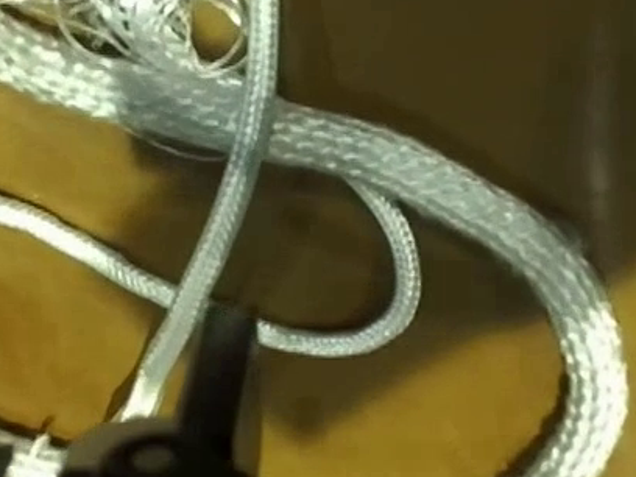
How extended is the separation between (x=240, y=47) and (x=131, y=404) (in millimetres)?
91

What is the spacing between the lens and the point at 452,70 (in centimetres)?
25.6

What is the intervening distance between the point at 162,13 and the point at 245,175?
0.131 ft

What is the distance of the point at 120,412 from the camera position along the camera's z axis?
0.928ft

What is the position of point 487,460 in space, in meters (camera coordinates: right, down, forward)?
(0.043, 0.057, 0.290)

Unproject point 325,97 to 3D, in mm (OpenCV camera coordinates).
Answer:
(2, -32, 259)

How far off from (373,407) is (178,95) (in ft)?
0.300

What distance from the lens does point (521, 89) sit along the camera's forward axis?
0.257 meters

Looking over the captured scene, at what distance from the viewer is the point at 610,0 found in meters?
0.249

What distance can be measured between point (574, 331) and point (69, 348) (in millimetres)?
123

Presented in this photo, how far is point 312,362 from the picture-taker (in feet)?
0.926

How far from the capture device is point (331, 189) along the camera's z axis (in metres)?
0.266

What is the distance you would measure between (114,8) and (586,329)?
0.434 feet

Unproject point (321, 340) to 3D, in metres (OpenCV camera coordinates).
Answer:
(0.001, 0.025, 0.279)

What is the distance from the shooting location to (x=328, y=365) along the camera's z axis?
0.282 m

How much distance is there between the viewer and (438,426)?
0.287m

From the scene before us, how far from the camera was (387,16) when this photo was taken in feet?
0.827

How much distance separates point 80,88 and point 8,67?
16mm
